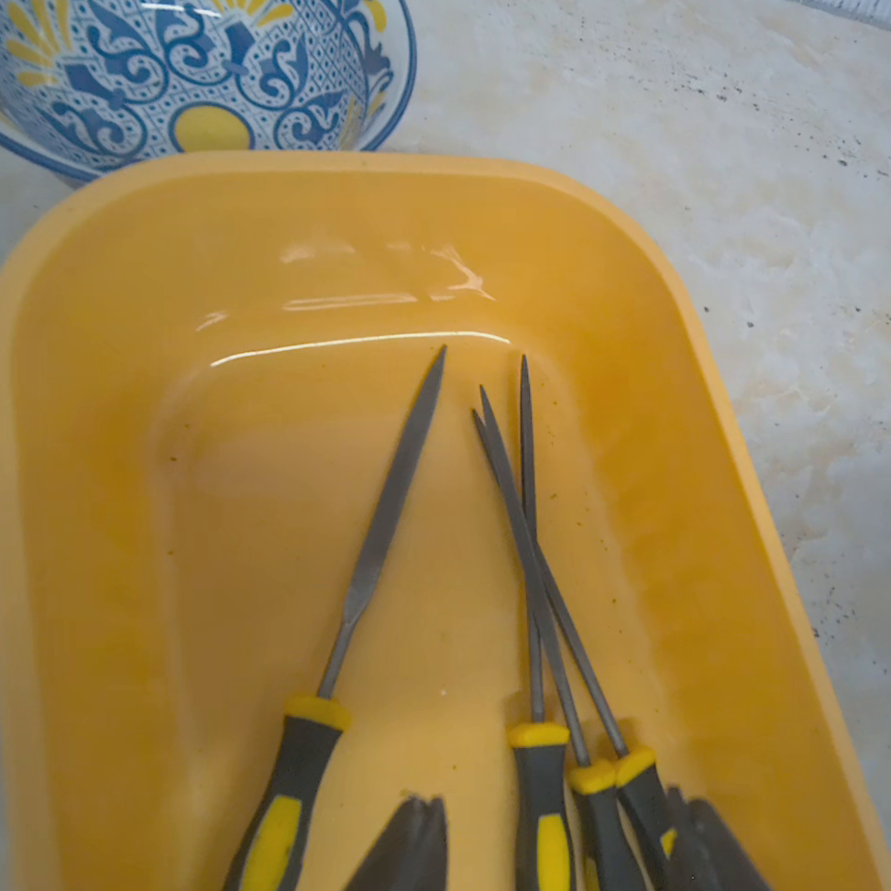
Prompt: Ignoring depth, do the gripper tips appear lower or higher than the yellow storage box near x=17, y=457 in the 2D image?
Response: lower

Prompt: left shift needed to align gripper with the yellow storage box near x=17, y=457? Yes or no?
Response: yes

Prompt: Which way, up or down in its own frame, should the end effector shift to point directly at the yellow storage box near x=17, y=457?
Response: up

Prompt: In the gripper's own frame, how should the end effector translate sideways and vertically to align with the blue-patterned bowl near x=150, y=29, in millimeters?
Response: left by 122 millimeters, up by 114 millimeters

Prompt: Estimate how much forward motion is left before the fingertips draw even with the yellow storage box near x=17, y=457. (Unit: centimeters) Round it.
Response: approximately 3 centimeters

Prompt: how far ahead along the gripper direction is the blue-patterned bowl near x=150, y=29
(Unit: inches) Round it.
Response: approximately 7 inches

